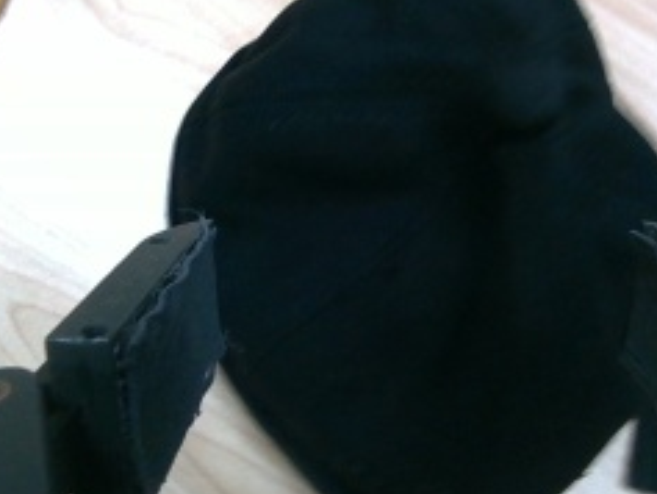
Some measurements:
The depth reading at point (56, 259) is 9 inches.
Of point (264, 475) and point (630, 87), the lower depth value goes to point (264, 475).
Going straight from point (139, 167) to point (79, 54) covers 2 inches.
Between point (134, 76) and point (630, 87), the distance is 9 inches.
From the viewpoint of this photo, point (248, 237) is 7 inches away.
